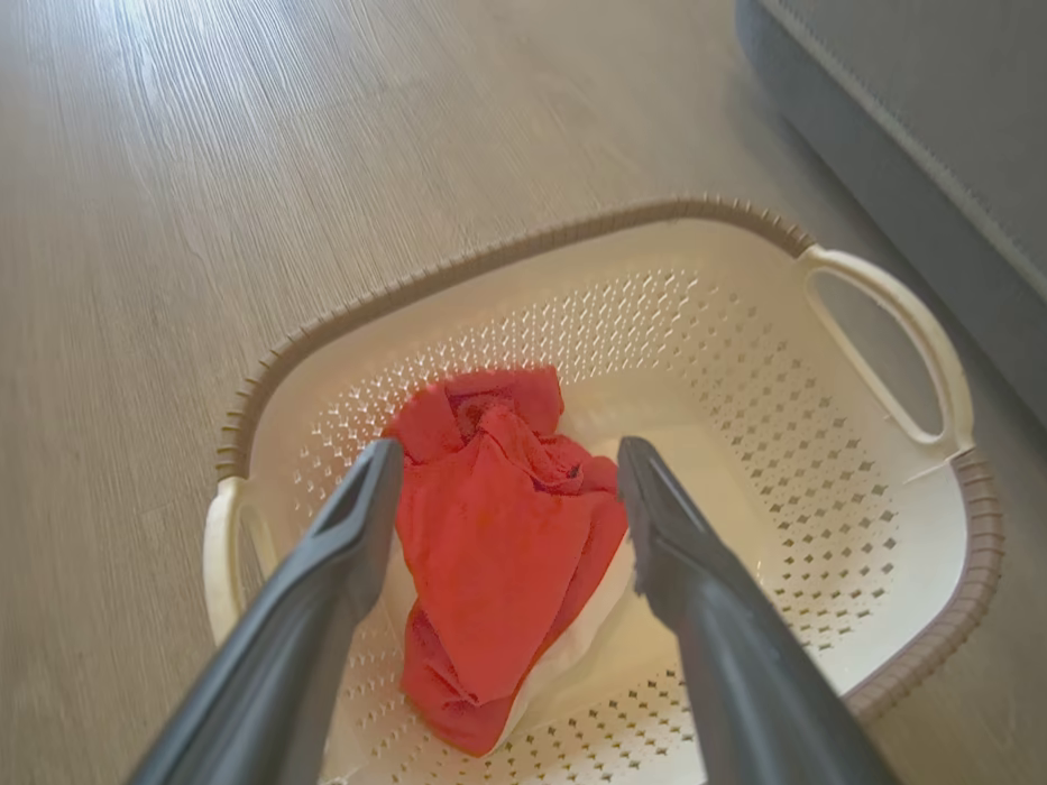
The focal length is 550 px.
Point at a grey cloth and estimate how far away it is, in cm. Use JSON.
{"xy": [1026, 127], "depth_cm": 28.0}
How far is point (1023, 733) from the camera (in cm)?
32.8
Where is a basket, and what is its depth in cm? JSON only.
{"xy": [657, 298], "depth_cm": 30.7}
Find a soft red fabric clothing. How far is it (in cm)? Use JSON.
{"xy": [512, 525], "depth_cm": 29.1}
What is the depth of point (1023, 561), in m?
0.38
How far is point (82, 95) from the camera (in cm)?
52.3
